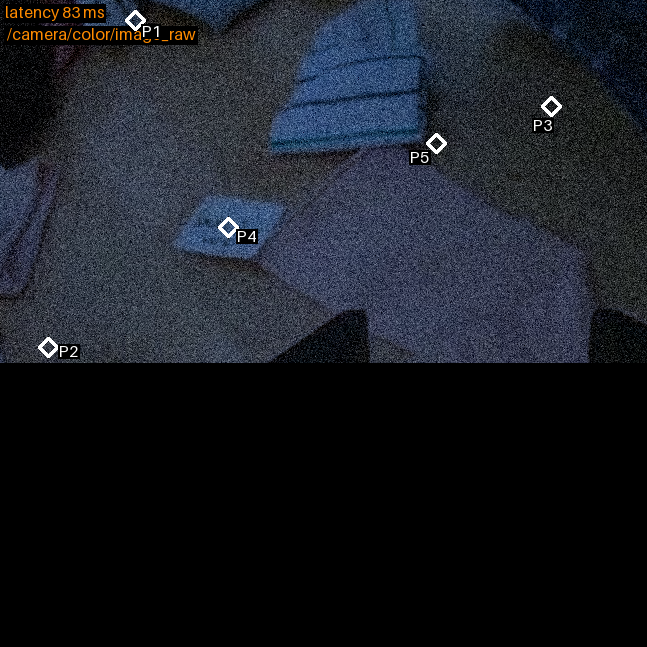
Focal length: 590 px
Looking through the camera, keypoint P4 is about 29.8 cm away.
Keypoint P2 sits 29.2 cm from the camera.
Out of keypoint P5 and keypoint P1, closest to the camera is keypoint P5.
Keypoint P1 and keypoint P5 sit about 23.5 cm from each other.
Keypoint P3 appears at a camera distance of 28.5 cm.
